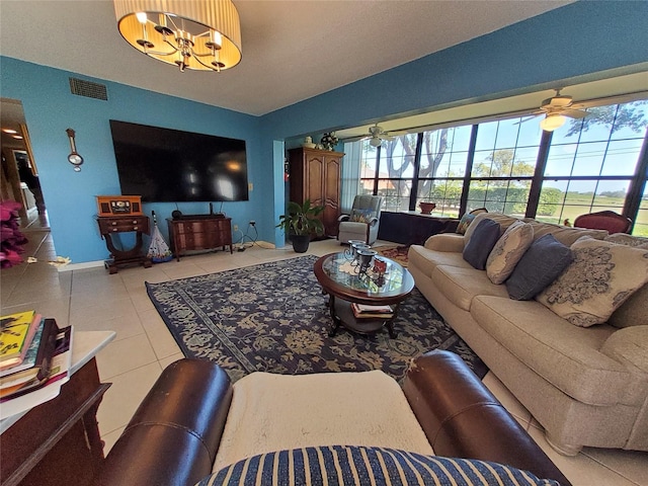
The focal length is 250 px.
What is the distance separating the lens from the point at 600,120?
3.29 m

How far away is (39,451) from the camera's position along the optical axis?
1.78 ft

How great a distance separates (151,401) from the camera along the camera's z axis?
69cm

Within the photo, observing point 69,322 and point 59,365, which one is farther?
point 69,322

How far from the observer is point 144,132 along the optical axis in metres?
3.42

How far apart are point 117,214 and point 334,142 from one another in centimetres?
391

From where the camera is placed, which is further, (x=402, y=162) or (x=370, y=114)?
(x=402, y=162)

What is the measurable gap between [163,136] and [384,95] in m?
3.02

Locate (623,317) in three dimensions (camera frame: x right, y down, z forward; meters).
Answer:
(1.58, 0.39, 1.34)

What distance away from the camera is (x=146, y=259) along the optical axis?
344cm

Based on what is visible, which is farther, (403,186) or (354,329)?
(403,186)

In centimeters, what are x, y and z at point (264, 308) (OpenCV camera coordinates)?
(-55, 61, 235)

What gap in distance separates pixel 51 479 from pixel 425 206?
503 centimetres

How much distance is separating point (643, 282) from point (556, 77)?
144 cm

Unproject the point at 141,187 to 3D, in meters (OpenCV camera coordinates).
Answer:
(-2.54, -0.77, 3.52)

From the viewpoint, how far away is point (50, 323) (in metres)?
0.67

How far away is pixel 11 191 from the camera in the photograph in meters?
6.89

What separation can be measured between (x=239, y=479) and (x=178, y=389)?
0.50 m

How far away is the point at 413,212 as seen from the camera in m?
5.06

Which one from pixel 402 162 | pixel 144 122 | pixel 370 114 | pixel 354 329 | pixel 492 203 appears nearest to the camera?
pixel 354 329

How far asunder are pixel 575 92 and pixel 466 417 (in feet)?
13.7

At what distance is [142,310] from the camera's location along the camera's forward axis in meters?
2.29

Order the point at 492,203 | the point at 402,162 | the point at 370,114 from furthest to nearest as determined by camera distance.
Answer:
the point at 402,162 > the point at 492,203 > the point at 370,114
